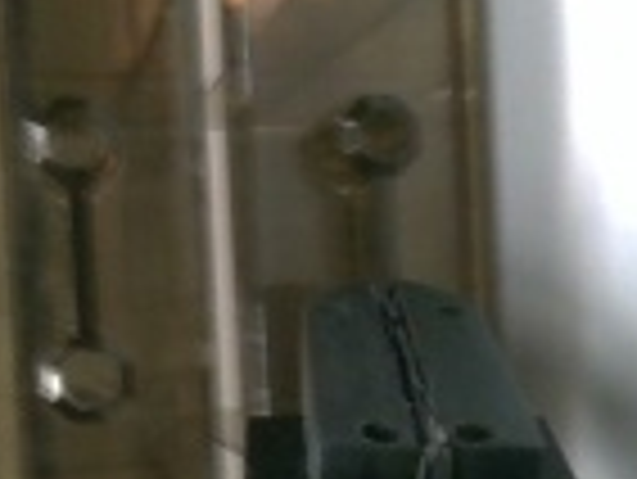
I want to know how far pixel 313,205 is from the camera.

Looks like 0.106 meters.

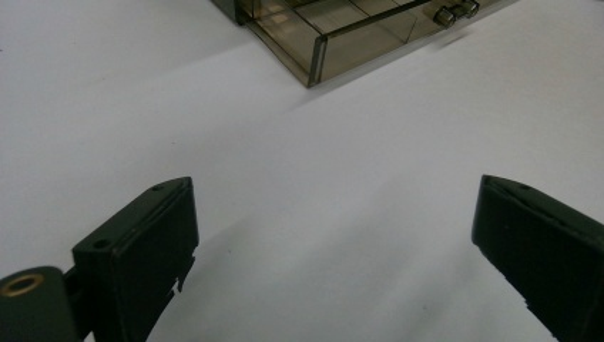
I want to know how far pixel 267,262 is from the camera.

Looks like 0.114 meters.

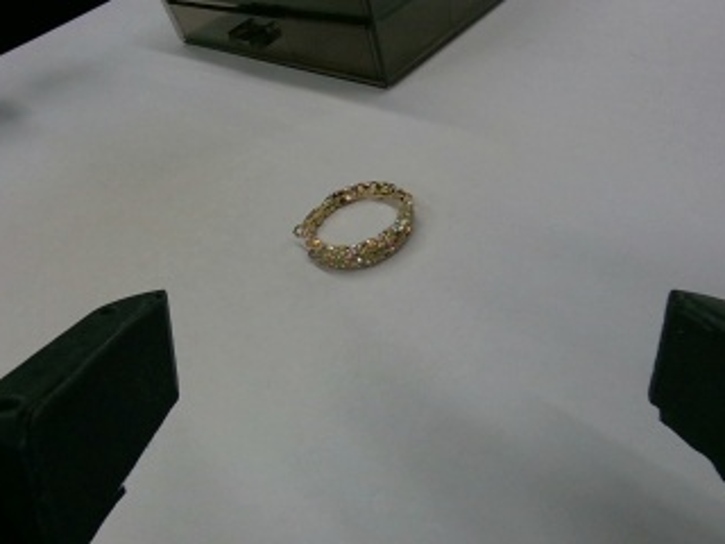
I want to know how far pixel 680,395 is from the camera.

Looks like 0.080 meters.

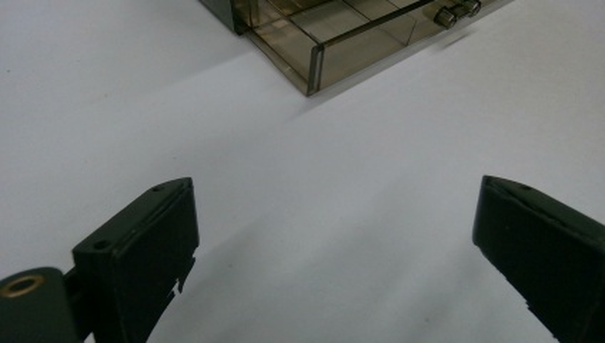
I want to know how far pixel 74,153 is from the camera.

Looks like 0.142 meters.

